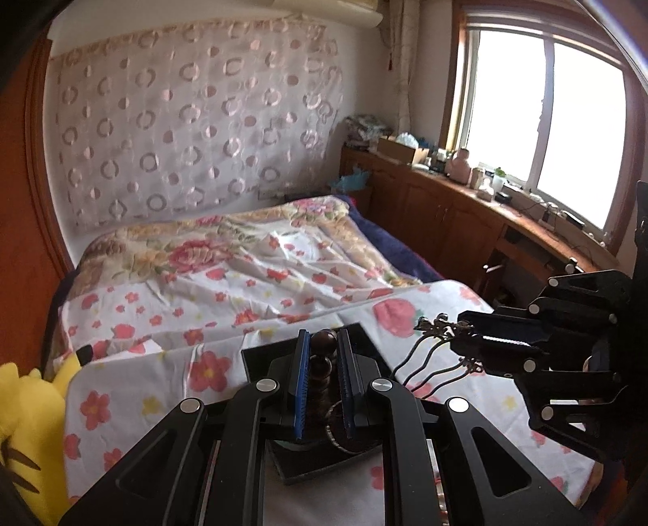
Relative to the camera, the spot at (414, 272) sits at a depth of 94.1 centimetres.
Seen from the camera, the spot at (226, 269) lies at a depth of 84.5 centimetres.
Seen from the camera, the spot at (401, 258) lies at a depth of 101.8 centimetres.
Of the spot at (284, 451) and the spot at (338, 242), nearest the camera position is the spot at (284, 451).
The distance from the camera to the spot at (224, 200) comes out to 181.5 centimetres.
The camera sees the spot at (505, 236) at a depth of 106.5 centimetres.
